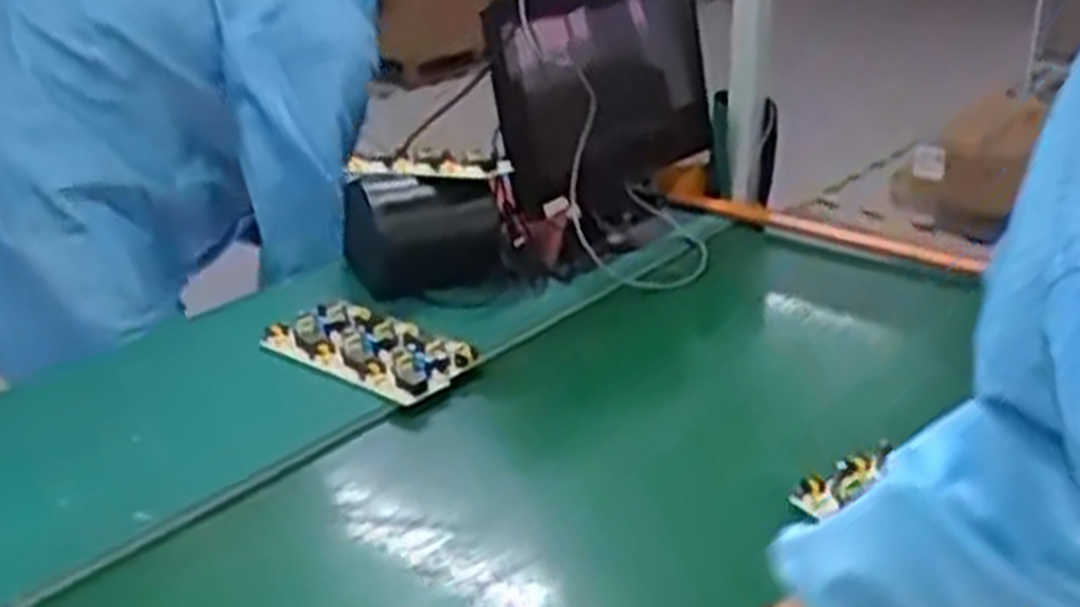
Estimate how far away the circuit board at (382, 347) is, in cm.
135.6
